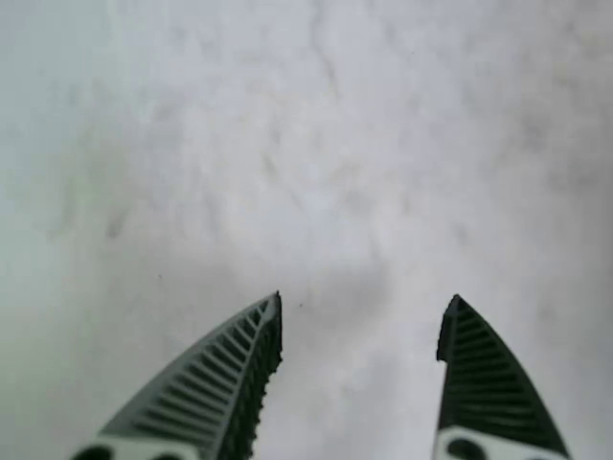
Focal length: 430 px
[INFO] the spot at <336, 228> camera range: 16.1 cm.
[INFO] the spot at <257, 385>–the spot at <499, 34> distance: 14.5 cm.
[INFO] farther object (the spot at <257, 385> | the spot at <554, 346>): The spot at <554, 346>.
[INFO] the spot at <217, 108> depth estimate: 17.8 cm.
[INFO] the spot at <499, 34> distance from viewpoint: 15.7 cm.
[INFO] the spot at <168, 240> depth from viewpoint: 17.6 cm.
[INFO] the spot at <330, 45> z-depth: 17.0 cm.
